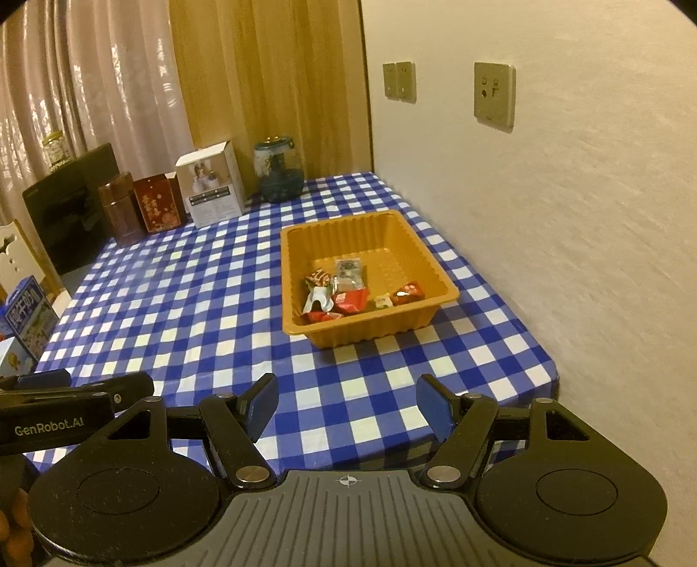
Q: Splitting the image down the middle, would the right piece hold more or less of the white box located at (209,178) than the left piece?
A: less
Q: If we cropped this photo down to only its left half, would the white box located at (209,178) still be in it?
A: yes
